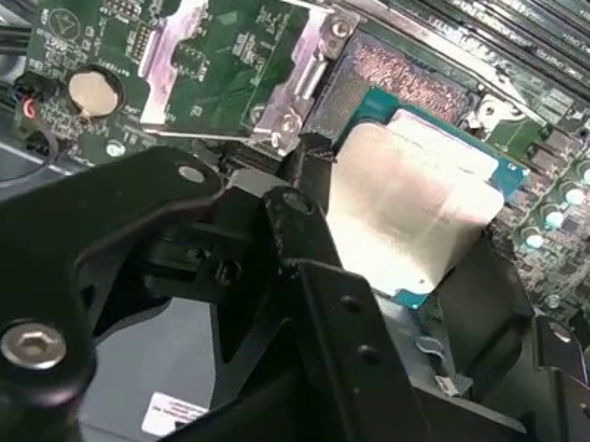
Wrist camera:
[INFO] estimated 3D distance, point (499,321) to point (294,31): 15.7 cm
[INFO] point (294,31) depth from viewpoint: 23.7 cm
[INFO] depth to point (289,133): 25.3 cm
